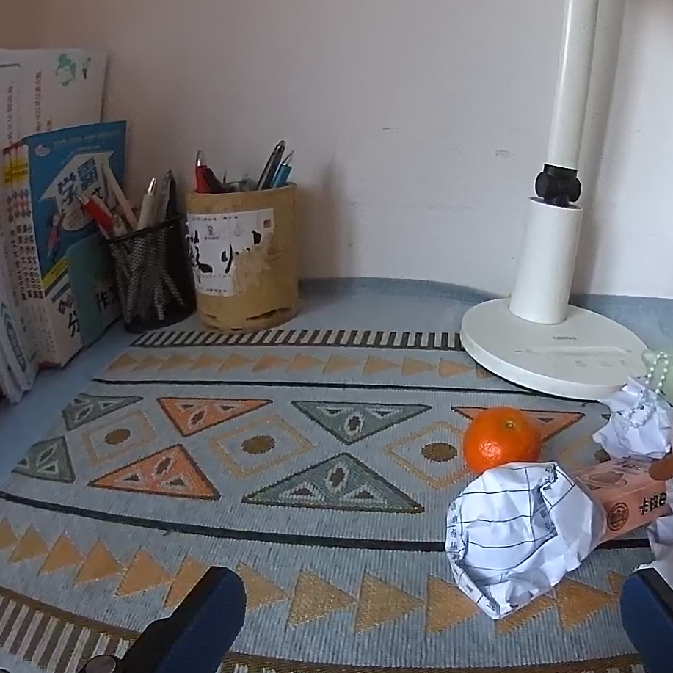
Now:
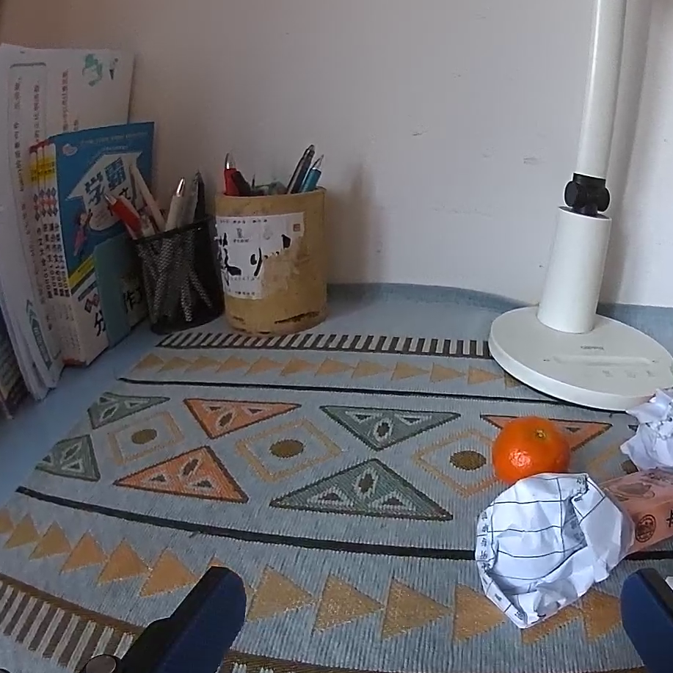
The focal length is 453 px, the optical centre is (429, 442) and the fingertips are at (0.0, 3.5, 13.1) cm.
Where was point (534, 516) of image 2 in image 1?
[503, 506]
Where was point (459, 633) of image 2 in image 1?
[431, 625]
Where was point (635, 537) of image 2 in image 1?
[607, 526]
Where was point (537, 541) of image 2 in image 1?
[506, 531]
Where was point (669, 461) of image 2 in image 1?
[642, 449]
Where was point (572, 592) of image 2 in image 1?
[544, 582]
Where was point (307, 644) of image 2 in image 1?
[281, 640]
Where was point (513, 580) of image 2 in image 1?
[484, 571]
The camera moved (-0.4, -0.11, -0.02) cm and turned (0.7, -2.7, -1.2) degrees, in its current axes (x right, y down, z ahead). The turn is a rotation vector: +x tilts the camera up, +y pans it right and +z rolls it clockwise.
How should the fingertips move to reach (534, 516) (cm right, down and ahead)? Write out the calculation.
Match in image 1: (503, 506)
Lens distortion: too large to triangulate
Depth by eye: about 14.8 cm
Right of the camera = (x - centre x) * depth / focal length = (534 - 429) * 14.8 / 453 = 3.4 cm
Down from the camera = (y - centre y) * depth / focal length = (516 - 442) * 14.8 / 453 = 2.4 cm
From the fingertips = (right, down, depth) - fingertips = (3.4, 2.4, 14.8) - (0.0, 3.5, 13.1) = (3.4, -1.1, 1.7) cm
Between the fingers? no
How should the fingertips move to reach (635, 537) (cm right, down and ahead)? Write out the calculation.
Match in image 1: (607, 526)
Lens distortion: too large to triangulate
Depth by eye: about 16.6 cm
Right of the camera: about 8.3 cm
Down from the camera: about 3.8 cm
From the fingertips = (right, down, depth) - fingertips = (8.3, 3.8, 16.6) - (0.0, 3.5, 13.1) = (8.3, 0.3, 3.5) cm
Between the fingers? no
